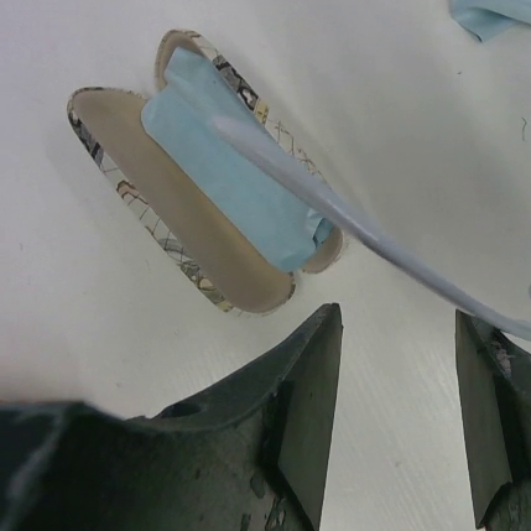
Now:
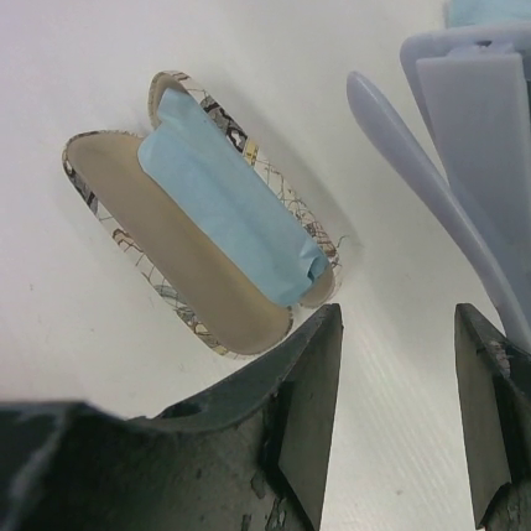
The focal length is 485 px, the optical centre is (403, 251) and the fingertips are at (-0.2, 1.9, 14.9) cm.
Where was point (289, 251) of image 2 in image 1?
[293, 217]
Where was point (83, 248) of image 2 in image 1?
[79, 207]
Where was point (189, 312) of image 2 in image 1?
[194, 266]
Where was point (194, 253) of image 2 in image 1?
[196, 214]
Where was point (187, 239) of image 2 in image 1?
[189, 201]
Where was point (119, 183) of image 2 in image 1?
[123, 139]
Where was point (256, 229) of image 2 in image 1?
[260, 194]
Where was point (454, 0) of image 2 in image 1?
out of view
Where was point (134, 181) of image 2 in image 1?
[137, 139]
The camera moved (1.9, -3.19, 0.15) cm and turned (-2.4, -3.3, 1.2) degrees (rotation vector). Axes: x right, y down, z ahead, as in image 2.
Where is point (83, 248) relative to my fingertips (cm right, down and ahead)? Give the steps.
Same point in image 1: (79, 207)
Lens distortion: small
Without the rotation = (79, 207) rotated by (2.4, 3.3, -1.2) degrees = (116, 195)
Parallax in y = 195 - 248 = -53 px
Pixels from centre = 195 - 251 = -56 px
Depth = (focal length × move down - pixels from centre × move ahead) / parallax = (485 × (-3.19) - (-56) × 0.15) / (-53) = (-1547.15 - (-8.4)) / (-53) = -1538.75 / (-53) = 29.0 cm
Right of the camera ≈ -19.4 cm
Down from the camera ≈ -0.2 cm
From the fingertips = (right, down, depth) - fingertips = (-19.4, -0.2, 29.0) - (-0.2, 1.9, 14.9) = (-19.2, -2.1, 14.1) cm
Between the fingers? no
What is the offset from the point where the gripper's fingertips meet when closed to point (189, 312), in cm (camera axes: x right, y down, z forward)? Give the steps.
Same point in image 1: (194, 266)
Lens distortion: small
Without the rotation = (194, 266) rotated by (2.4, 3.3, -1.2) degrees = (227, 250)
Parallax in y = 250 - 312 = -62 px
Pixels from centre = 250 - 251 = -1 px
Depth = (focal length × move down - pixels from centre × move ahead) / parallax = (485 × (-3.19) - (-1) × 0.15) / (-62) = (-1547.15 - (-0.15)) / (-62) = -1547 / (-62) = 25.0 cm
Right of the camera = (x - centre x) × depth / focal length = (189 - 403) × 25.0 / 485 = -11.0 cm
Down from the camera = (y - centre y) × depth / focal length = (312 - 251) × 25.0 / 485 = 3.1 cm
From the fingertips = (right, down, depth) - fingertips = (-11.0, 3.1, 25.0) - (-0.2, 1.9, 14.9) = (-10.8, 1.2, 10.1) cm
Between the fingers? no
